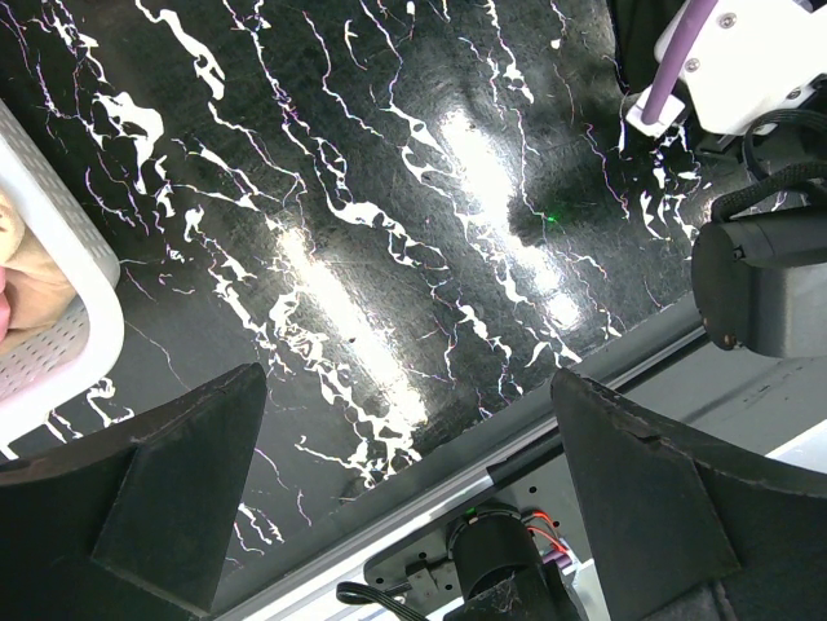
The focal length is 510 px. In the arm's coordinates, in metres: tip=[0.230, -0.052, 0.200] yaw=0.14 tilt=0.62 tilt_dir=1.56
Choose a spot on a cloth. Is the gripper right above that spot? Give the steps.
Cloth: at (39, 291)
Spot straight below the gripper: (379, 270)
Offset right in the image ≈ -0.182 m
Offset up in the image ≈ -0.001 m
Image right, in the arm's axes = (cos(yaw), sin(yaw)) = (cos(0.14), sin(0.14)) = (0.990, 0.140)
Image up, in the arm's axes = (-sin(yaw), cos(yaw)) = (-0.140, 0.990)
Move = offset right × image right + offset up × image up = -0.182 × (0.990, 0.140) + (-0.001) × (-0.140, 0.990) = (-0.180, -0.026) m
Goal = tip + move = (0.230, -0.052) + (-0.180, -0.026) = (0.050, -0.078) m
Distance to move = √((-0.180)² + (-0.026)²) = 0.182 m
Lined up (within 0.02 m)? 0.182 ≥ 0.02, so no
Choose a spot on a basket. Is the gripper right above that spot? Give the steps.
Basket: at (61, 361)
Spot straight below the gripper: (379, 270)
Offset right in the image ≈ -0.154 m
Offset up in the image ≈ -0.026 m
Image right, in the arm's axes = (cos(yaw), sin(yaw)) = (cos(0.14), sin(0.14)) = (0.990, 0.140)
Image up, in the arm's axes = (-sin(yaw), cos(yaw)) = (-0.140, 0.990)
Move = offset right × image right + offset up × image up = -0.154 × (0.990, 0.140) + (-0.026) × (-0.140, 0.990) = (-0.149, -0.047) m
Goal = tip + move = (0.230, -0.052) + (-0.149, -0.047) = (0.081, -0.099) m
Distance to move = √((-0.149)² + (-0.047)²) = 0.156 m
Lined up (within 0.02 m)? 0.156 ≥ 0.02, so no
